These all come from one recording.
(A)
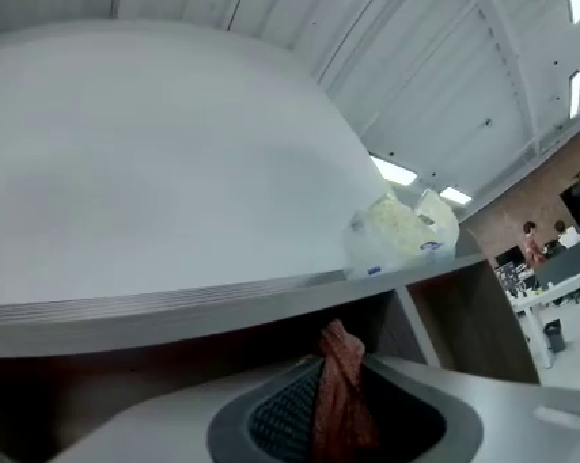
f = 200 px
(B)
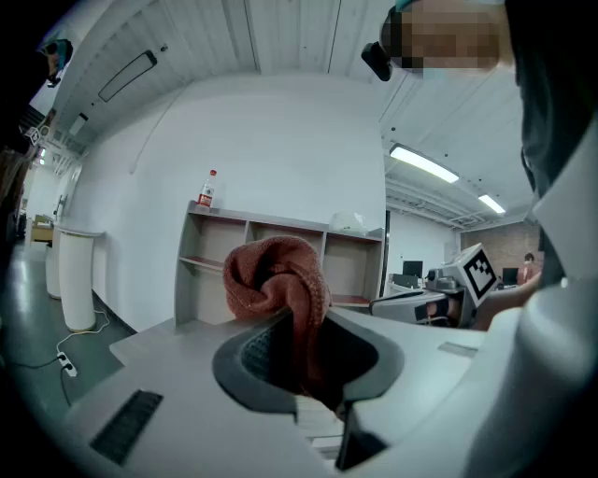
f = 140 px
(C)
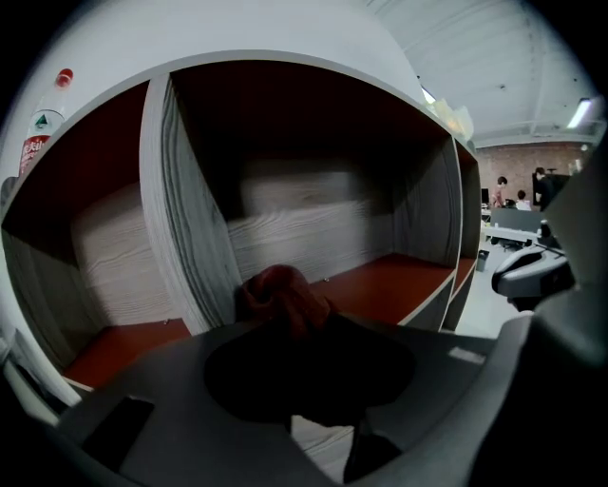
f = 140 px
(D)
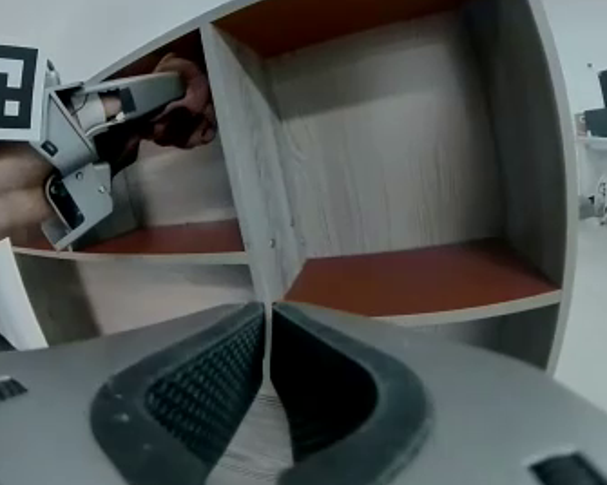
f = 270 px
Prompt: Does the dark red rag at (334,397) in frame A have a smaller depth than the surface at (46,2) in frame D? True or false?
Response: True

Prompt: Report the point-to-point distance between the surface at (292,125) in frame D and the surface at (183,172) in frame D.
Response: Approx. 187 mm

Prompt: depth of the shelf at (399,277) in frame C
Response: Approx. 192 mm

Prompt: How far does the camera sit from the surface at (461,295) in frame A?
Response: Approx. 256 mm

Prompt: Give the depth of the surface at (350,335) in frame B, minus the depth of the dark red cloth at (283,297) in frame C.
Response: -37 mm

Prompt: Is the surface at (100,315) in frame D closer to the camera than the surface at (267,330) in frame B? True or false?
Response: False

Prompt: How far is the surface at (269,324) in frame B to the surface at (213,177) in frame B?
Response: Approx. 817 mm

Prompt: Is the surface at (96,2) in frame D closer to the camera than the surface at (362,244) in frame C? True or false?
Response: False

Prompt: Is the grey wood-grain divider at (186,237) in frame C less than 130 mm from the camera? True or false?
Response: True

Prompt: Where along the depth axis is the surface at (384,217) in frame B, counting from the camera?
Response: Approx. 693 mm

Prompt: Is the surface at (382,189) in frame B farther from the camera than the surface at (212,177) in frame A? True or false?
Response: True

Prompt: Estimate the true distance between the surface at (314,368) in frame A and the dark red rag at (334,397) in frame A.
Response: Approx. 22 mm

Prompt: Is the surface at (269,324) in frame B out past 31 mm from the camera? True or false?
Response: True

